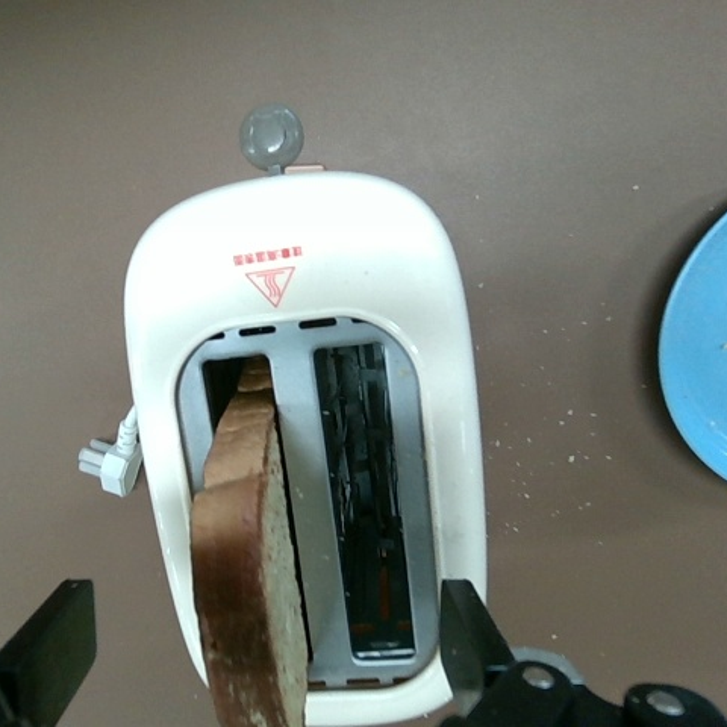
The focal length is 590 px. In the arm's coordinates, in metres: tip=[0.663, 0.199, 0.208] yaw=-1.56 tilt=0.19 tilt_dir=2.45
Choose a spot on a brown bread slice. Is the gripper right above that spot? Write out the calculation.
Brown bread slice: pixel (253, 576)
Going straight down, the gripper lands at: (269, 592)
Error right in the image ~ -0.002 m
Error up in the image ~ 0.011 m
Image right, in the arm's axes = (cos(yaw), sin(yaw)) = (cos(-1.56), sin(-1.56)) = (0.011, -1.000)
Image up, in the arm's axes = (-sin(yaw), cos(yaw)) = (1.000, 0.011)
Move = error right * image right + error up * image up = -0.002 * (0.011, -1.000) + 0.011 * (1.000, 0.011) = (0.011, 0.002) m
Target = tip + move = (0.663, 0.199) + (0.011, 0.002) = (0.674, 0.201) m
Distance to move = sqrt(0.011**2 + 0.002**2) = 0.011 m
Lined up (within 0.02 m)? 0.011 < 0.02, so yes
